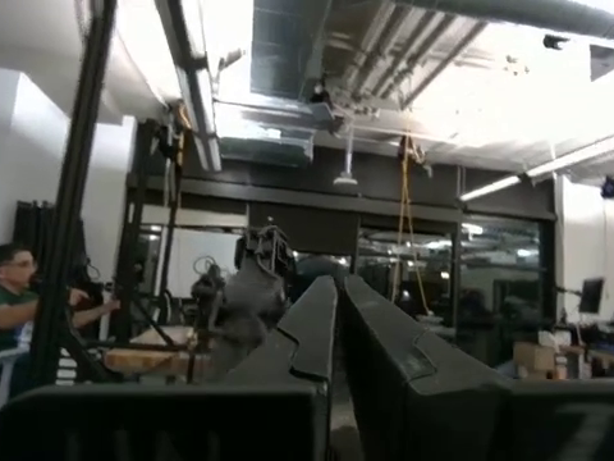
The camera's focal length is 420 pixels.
In the depth comparison of the table seen at (x=155, y=360) and the spot at (x=284, y=69), the closer one is the table seen at (x=155, y=360).
Between the spot at (x=470, y=208) and the spot at (x=264, y=63), the one that comes first in depth is the spot at (x=264, y=63).
The z-distance from the camera to the spot at (x=610, y=343) is 12 feet.
The depth at the spot at (x=310, y=117) is 14 feet.
The distance between the lens and the spot at (x=3, y=112) is 12 feet.
The distance between the lens and the spot at (x=279, y=50) is 11 feet.
